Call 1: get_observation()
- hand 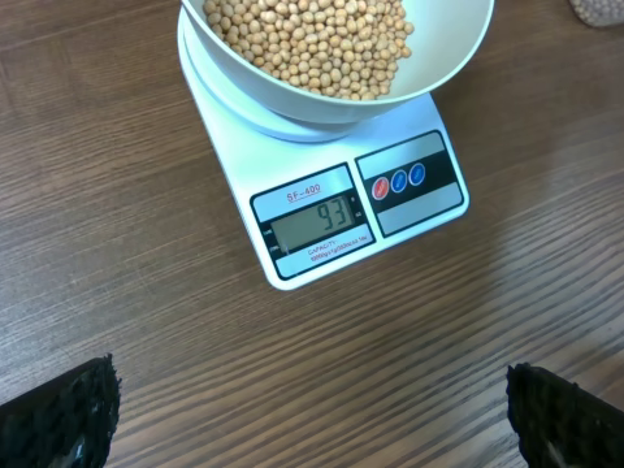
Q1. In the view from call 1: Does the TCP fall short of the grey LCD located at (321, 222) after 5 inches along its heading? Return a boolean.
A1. True

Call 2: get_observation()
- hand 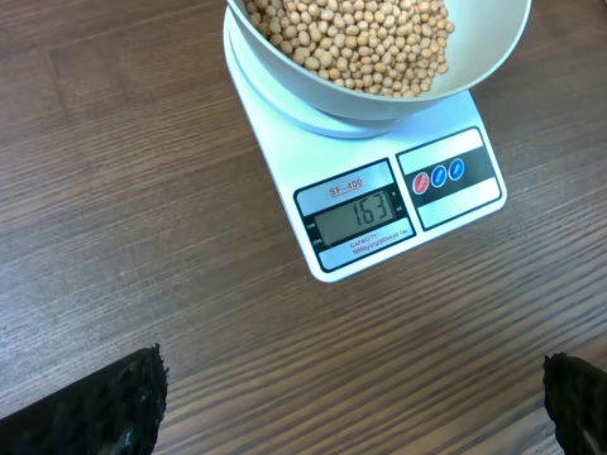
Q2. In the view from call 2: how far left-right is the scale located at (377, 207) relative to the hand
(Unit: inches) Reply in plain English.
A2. Something like 0.3 inches right.

